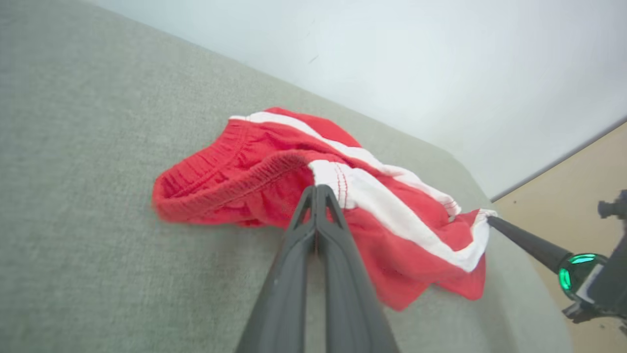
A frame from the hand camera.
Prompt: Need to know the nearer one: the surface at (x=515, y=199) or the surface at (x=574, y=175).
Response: surface at (x=574, y=175)

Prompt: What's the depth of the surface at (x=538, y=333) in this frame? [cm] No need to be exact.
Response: 35

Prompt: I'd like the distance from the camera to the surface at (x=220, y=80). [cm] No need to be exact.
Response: 27

